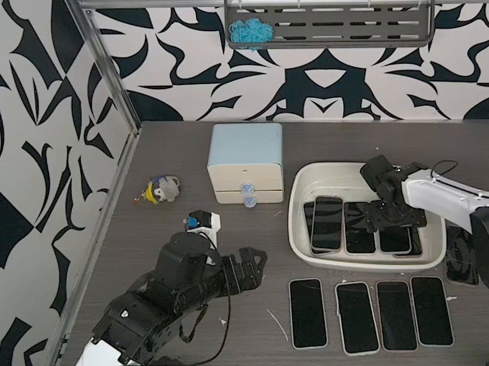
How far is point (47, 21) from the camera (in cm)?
87.8
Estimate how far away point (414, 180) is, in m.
0.701
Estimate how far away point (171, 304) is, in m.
0.537
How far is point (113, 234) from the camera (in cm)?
99.9
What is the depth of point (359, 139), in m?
1.233
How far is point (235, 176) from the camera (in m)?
0.952
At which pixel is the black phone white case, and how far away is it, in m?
(394, 298), 0.904 m
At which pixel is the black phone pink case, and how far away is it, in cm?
(306, 295), 88.5 cm
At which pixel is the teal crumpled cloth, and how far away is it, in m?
(252, 32), 0.922 m
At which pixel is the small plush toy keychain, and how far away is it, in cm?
(164, 189), 101.7 cm
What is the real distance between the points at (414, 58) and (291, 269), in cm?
65.4
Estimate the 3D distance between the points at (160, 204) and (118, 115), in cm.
35.3
